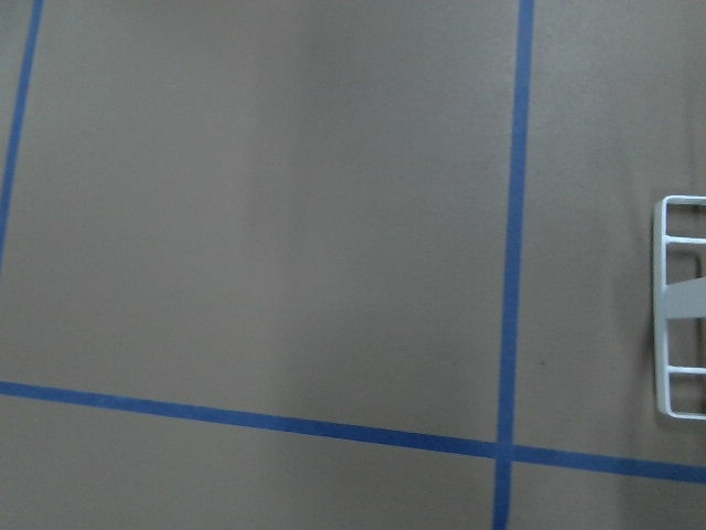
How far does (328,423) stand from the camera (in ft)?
1.12

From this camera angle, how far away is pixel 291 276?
1.178 feet

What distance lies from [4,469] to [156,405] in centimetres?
13.2

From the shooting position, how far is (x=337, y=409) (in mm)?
341

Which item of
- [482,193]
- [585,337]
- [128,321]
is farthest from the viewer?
[128,321]

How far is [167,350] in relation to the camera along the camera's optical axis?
1.209 feet

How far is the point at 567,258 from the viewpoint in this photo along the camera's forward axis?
0.33 meters

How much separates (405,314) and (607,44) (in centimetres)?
22.5

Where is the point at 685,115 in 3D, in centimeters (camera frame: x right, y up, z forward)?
(21.2, 9.5, 32.6)

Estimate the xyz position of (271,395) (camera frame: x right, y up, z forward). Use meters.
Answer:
(-0.056, -0.091, 0.350)

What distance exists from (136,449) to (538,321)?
29.1 centimetres

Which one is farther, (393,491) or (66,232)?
(66,232)

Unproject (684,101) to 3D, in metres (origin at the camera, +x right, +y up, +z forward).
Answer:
(0.212, 0.104, 0.327)

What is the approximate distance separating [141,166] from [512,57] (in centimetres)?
28.4

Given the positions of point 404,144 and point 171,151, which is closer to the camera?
point 404,144

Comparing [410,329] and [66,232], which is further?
[66,232]

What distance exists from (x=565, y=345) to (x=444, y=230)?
0.11 meters

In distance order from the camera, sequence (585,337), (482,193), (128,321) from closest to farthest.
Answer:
(585,337) → (482,193) → (128,321)

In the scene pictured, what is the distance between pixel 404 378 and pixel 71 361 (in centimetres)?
24.9

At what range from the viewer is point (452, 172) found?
13.71 inches

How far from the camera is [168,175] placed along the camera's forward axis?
0.39 m

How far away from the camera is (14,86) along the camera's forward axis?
42.5 centimetres

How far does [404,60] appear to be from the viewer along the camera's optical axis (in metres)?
0.36
